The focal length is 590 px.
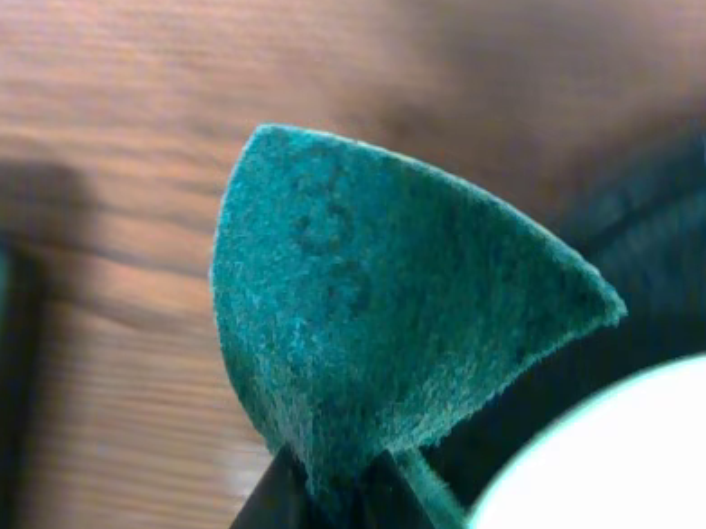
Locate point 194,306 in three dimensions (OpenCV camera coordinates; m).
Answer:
(-0.052, 0.014, 0.190)

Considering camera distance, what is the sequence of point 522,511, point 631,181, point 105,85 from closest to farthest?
1. point 522,511
2. point 631,181
3. point 105,85

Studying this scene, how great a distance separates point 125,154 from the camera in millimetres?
205

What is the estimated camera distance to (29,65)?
215 millimetres

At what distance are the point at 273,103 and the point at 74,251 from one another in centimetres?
8.6

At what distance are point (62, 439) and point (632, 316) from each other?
179 millimetres

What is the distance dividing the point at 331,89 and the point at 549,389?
0.400 feet

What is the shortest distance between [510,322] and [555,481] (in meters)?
0.102

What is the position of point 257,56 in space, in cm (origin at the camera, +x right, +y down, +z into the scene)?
(-3.5, -7.5, 21.0)

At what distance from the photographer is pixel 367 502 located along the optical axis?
74 mm

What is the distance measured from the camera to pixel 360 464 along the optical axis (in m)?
0.080

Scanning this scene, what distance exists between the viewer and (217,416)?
0.597 ft

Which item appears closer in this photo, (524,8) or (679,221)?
(679,221)

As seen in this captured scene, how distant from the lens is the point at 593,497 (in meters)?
0.163

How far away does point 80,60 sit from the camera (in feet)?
0.704

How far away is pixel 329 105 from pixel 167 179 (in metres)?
0.062

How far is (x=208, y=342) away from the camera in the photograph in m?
0.188

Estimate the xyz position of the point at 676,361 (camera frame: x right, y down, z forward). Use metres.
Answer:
(0.093, 0.028, 0.171)

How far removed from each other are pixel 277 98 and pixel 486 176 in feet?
0.253

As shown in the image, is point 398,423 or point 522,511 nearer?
point 398,423

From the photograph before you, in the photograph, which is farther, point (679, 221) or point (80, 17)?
point (80, 17)

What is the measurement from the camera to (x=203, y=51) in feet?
0.696

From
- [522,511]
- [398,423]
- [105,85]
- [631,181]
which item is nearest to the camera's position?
[398,423]
